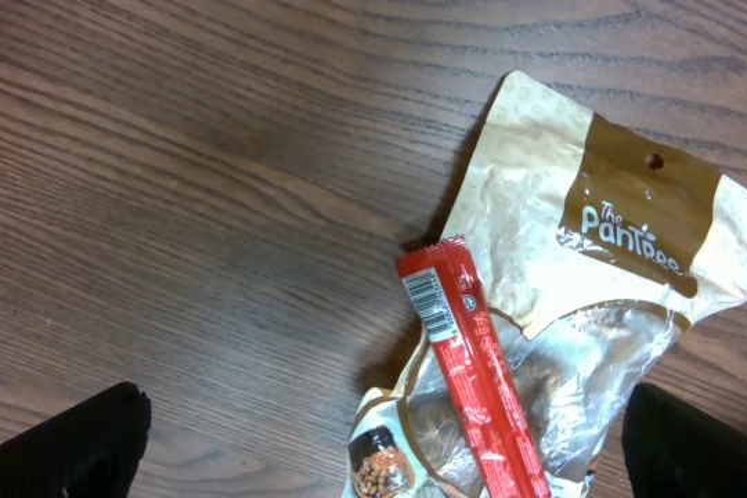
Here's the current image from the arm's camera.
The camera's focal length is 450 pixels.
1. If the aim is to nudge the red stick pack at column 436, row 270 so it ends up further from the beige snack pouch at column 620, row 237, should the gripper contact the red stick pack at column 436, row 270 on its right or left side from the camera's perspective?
right
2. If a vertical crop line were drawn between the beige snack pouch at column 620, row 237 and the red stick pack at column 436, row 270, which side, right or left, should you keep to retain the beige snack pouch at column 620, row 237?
right
